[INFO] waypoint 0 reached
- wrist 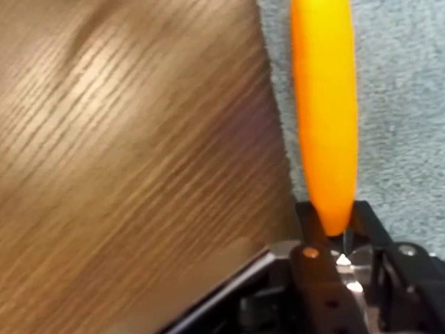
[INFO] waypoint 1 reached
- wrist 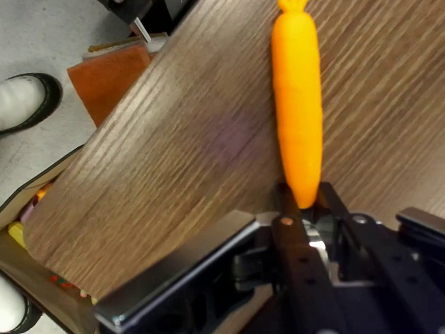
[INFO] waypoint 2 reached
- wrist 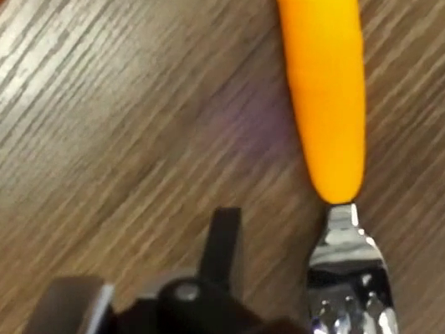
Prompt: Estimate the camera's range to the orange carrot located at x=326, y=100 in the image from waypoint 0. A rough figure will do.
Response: 15 centimeters.

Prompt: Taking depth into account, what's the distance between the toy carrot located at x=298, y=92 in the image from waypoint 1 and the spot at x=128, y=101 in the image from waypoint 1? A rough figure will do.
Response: 8 centimeters.

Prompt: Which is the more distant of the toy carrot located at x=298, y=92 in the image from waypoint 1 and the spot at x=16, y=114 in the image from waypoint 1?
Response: The spot at x=16, y=114 in the image from waypoint 1.

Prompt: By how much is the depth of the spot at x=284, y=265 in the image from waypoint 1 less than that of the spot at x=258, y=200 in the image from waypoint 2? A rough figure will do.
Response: 9 centimeters.

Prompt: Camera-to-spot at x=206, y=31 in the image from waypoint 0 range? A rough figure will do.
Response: 20 centimeters.

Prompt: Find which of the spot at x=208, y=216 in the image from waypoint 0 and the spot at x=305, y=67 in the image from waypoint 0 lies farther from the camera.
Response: The spot at x=208, y=216 in the image from waypoint 0.

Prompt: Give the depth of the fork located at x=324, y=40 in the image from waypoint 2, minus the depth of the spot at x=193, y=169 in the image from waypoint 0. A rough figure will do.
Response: -4 centimeters.

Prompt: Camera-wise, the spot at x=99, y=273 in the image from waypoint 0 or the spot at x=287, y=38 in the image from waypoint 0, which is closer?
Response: The spot at x=287, y=38 in the image from waypoint 0.

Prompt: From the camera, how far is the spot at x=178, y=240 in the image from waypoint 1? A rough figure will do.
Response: 17 centimeters.

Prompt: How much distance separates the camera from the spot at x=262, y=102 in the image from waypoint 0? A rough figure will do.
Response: 20 centimeters.

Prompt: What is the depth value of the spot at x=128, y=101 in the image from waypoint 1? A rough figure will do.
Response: 16 centimeters.

